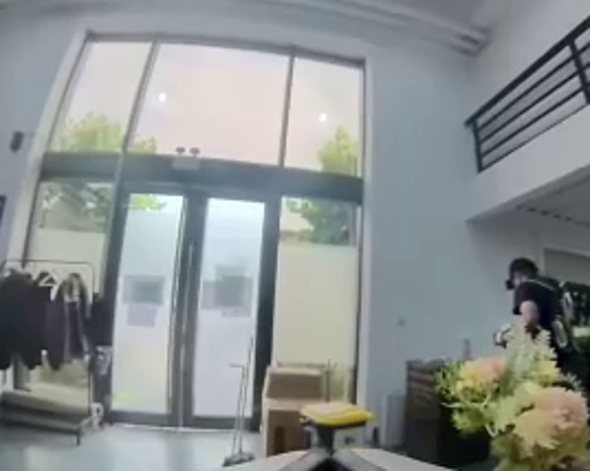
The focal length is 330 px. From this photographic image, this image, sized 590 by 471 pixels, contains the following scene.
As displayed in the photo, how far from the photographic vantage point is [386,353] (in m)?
3.003

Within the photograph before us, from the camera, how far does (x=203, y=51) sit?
388.5cm

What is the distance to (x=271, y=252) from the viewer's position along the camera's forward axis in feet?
10.942

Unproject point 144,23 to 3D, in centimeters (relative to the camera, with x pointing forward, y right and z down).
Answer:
(364.4, -180.9, -257.2)

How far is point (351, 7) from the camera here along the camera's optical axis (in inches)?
142.48

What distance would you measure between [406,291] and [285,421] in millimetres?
1752

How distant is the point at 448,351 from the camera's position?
3.087 meters

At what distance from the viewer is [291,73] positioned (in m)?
3.922

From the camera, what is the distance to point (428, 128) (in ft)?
12.210

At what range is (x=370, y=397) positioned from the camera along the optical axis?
286.6 centimetres

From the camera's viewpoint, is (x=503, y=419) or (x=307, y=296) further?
(x=307, y=296)

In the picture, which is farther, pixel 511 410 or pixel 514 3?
pixel 514 3

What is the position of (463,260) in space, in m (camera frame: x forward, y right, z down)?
(3.369, 1.826, 0.241)

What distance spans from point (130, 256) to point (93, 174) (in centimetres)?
96.3

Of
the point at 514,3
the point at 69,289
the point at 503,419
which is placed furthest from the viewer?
the point at 514,3

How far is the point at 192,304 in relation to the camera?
309.1 centimetres

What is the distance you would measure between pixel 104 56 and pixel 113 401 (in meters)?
3.906

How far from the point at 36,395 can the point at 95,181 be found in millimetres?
2154

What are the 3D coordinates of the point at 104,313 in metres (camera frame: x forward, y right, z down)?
(2.928, -1.821, 0.693)

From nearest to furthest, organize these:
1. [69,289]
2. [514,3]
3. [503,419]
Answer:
[503,419], [69,289], [514,3]

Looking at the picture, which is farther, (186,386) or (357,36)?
(357,36)

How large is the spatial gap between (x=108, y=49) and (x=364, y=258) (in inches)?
155.71

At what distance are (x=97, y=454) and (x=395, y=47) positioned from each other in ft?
17.255
